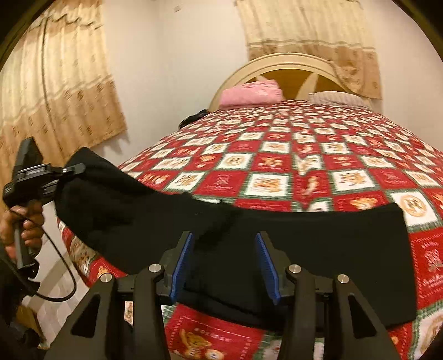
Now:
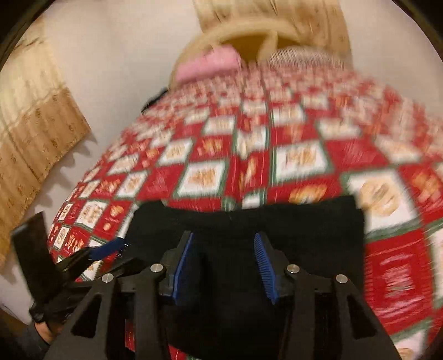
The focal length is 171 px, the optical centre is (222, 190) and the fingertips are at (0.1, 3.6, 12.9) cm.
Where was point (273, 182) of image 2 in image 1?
[335, 194]
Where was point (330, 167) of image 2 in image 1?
[377, 186]
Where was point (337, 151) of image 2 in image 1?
[379, 176]
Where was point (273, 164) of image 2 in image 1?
[332, 181]
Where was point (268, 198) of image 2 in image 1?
[335, 204]
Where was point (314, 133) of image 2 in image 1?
[360, 162]
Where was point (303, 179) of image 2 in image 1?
[359, 193]
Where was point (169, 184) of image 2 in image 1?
[233, 186]
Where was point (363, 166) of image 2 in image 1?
[399, 186]
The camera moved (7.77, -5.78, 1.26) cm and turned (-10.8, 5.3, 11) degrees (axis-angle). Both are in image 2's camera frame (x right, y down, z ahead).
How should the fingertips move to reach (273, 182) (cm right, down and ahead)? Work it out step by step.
Same point in image 1: (335, 194)
Lens distortion: too large to triangulate
Estimated depth ≈ 21.0 cm
Right of the camera ≈ 6.5 cm
Down from the camera ≈ -1.0 cm
From the fingertips = (right, down, depth) - fingertips = (6.5, -1.0, 21.0) - (0.1, 3.6, 12.9) = (6.4, -4.6, 8.1) cm
If I closed now, would that point be between the fingertips? no
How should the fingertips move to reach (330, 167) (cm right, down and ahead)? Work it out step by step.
Same point in image 1: (377, 186)
Lens distortion: too large to triangulate
Estimated depth ≈ 18.9 cm
Right of the camera ≈ 14.1 cm
Down from the camera ≈ -3.0 cm
From the fingertips = (right, down, depth) - fingertips = (14.1, -3.0, 18.9) - (0.1, 3.6, 12.9) = (14.0, -6.6, 6.0) cm
If I closed now, would that point be between the fingertips? no
